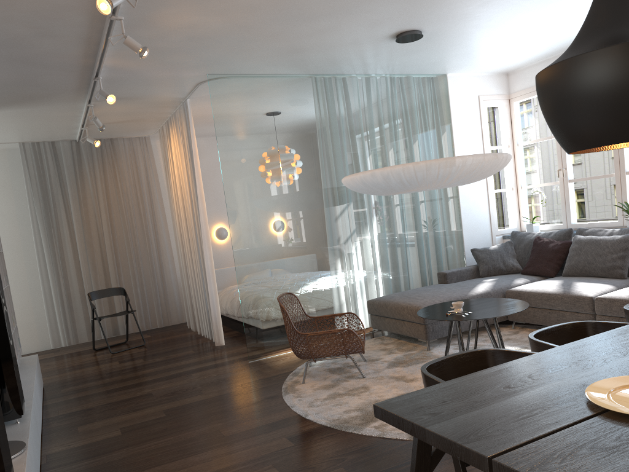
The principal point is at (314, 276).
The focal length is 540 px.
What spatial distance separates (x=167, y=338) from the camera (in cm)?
722

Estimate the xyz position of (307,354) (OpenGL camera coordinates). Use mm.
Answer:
(-57, -620, -4354)

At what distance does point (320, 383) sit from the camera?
438 centimetres

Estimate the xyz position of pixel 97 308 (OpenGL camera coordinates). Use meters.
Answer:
(-2.98, -0.43, -7.48)

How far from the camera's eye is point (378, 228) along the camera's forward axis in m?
6.00

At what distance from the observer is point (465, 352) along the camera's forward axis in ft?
7.71

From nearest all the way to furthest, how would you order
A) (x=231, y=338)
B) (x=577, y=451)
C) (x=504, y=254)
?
(x=577, y=451), (x=504, y=254), (x=231, y=338)

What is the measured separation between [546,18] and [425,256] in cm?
265

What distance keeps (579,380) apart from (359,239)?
4.17 meters

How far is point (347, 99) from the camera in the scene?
18.9ft

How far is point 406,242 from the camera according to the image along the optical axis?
617 cm

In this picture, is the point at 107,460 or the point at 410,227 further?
the point at 410,227

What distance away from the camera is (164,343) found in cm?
691

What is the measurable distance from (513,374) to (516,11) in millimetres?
3699

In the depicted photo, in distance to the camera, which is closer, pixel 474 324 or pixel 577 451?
pixel 577 451

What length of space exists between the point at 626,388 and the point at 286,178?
4.22 m

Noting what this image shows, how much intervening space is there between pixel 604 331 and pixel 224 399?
2.81 meters

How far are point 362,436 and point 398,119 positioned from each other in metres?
3.95

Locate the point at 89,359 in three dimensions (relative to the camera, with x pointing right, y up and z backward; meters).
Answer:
(-2.70, -1.00, -6.52)

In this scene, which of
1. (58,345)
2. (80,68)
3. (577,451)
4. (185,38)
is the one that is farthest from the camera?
(58,345)

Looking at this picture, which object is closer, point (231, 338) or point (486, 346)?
point (486, 346)

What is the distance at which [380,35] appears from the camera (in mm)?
4636

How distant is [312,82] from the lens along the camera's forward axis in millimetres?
5575
